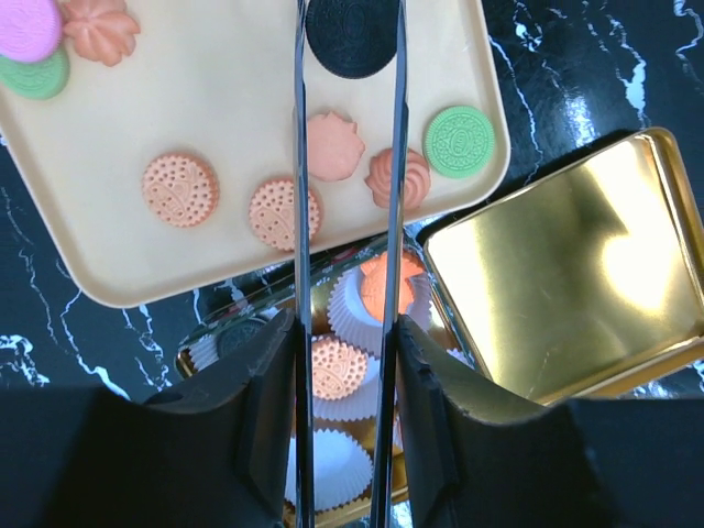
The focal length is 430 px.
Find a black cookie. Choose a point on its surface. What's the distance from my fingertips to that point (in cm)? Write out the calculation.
Where the fingertips would meet: pixel (348, 323), depth ≈ 14.9 cm
Black cookie: pixel (350, 33), depth ≈ 17.1 cm
Ahead = object depth − fingertip depth = 17.1 − 14.9 = 2.2 cm
Right of the fingertips ≈ 0.1 cm
Down from the fingertips ≈ -11.3 cm
Distance = √(ahead² + right² + down²) = √(2.2² + 0.1² + (-11.3)²) = 11.5 cm
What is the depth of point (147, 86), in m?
0.271
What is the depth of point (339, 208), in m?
0.291
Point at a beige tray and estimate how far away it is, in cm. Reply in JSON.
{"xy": [204, 87], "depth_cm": 27.1}
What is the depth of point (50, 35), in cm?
25.3
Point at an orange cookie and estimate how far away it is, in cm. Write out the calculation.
Position in the image: (179, 184)
Edge pixels: (145, 171), (215, 206)
Size in the image = √((215 − 145)² + (206 − 171)²) = 78 px
Real size ≈ 4.9 cm
Depth = focal length × real size / size in the image = 430 × 4.9 / 78 = 27.0 cm
